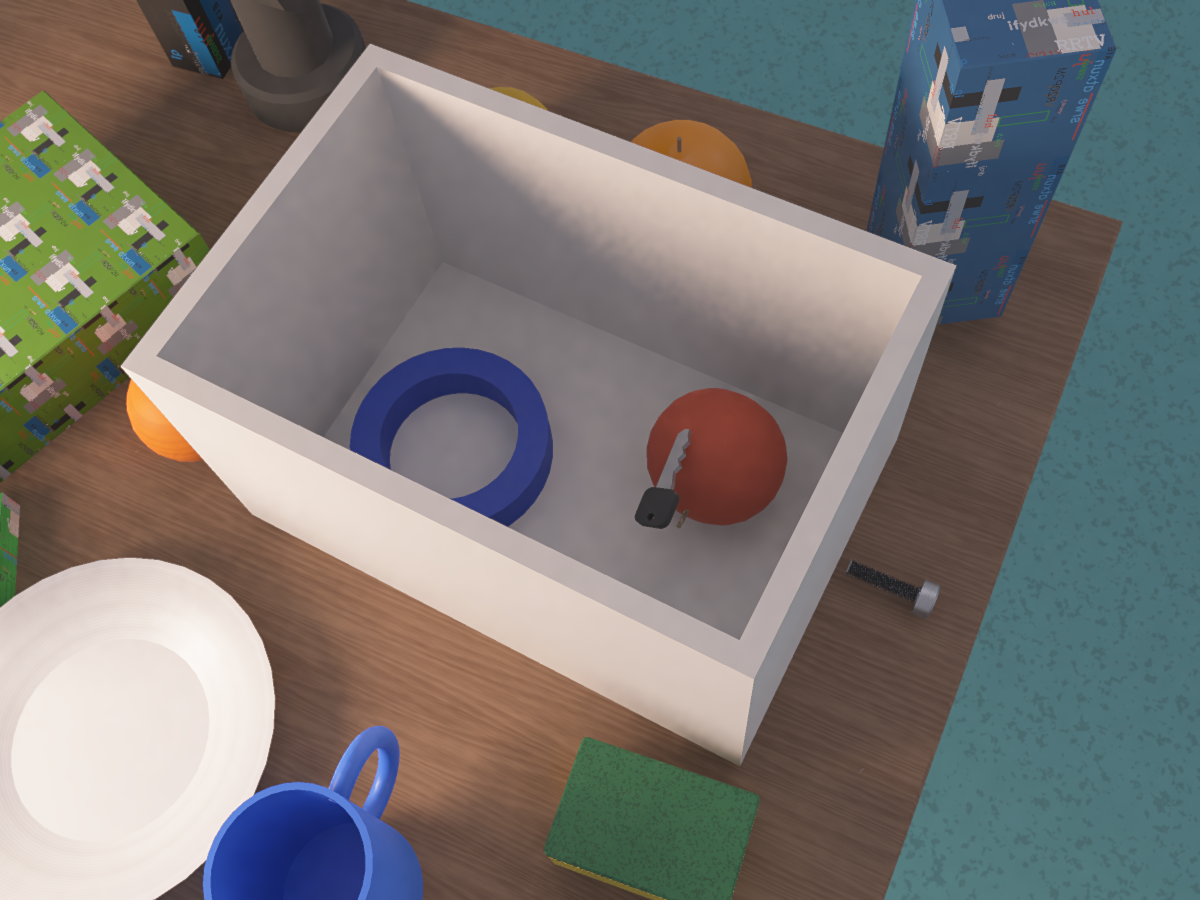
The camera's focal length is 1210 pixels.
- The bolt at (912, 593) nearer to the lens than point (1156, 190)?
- yes
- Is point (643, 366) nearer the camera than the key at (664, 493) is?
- no
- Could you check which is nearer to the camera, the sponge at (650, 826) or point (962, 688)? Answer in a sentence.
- Measured from the camera, the closer of the sponge at (650, 826) and point (962, 688) is the sponge at (650, 826).
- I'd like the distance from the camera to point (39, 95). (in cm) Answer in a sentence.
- The image puts point (39, 95) at a depth of 73.8 cm.
